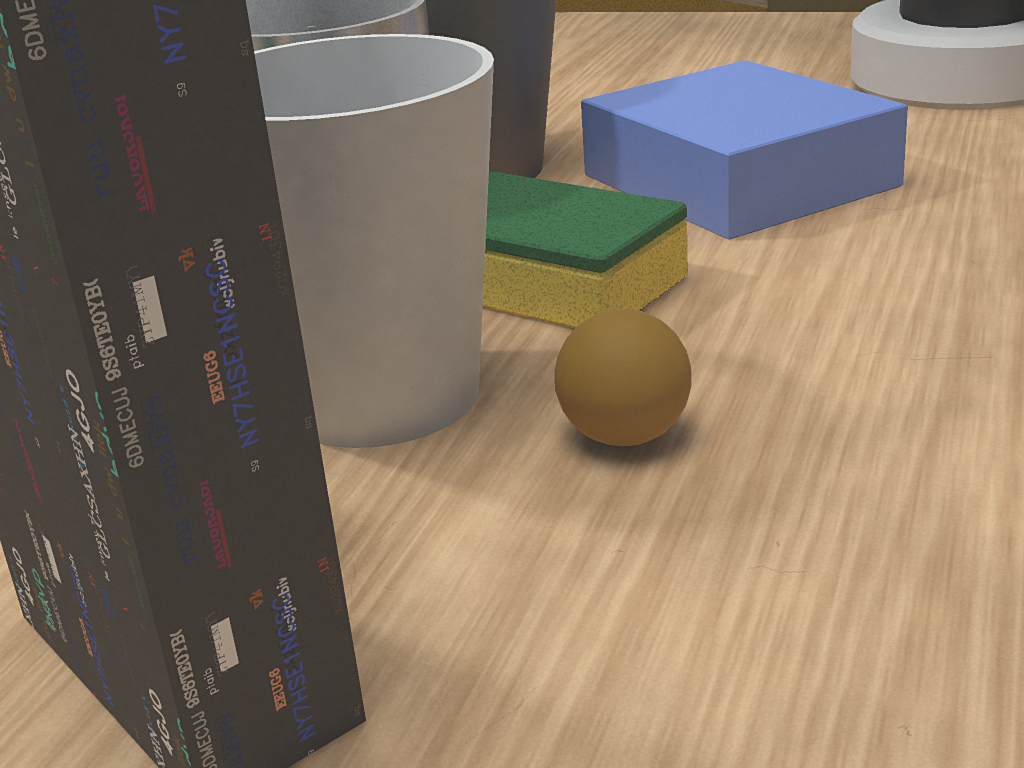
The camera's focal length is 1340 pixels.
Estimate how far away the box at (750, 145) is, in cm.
56.3
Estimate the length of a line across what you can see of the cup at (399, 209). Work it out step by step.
Actual span ≈ 12.7 cm
Opposite edges: (370, 35), (436, 431)
Span in the image = sqrt((436 - 370)^2 + (431 - 35)^2) = 401 px
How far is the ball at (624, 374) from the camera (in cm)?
37.4
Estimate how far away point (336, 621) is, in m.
0.280
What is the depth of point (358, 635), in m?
0.323
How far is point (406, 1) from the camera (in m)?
0.521
